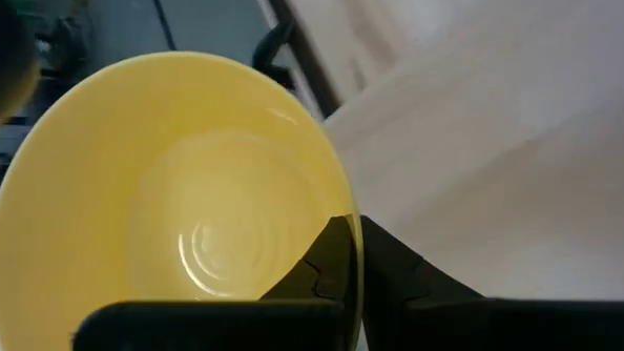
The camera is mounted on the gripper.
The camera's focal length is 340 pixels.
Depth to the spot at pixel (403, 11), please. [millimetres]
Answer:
about 365 mm
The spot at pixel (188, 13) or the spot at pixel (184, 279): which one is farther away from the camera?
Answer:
the spot at pixel (188, 13)
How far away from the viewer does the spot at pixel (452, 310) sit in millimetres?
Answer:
about 43 mm
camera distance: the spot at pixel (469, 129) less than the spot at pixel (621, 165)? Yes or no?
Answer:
no
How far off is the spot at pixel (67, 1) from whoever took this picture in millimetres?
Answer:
about 3196 mm
